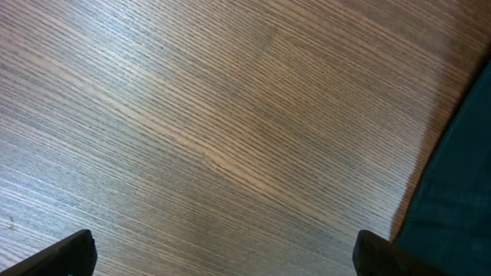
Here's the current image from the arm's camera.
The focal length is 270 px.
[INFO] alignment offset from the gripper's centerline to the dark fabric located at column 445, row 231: right by 169 millimeters / down by 75 millimeters
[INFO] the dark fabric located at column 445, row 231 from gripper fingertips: 204 millimeters
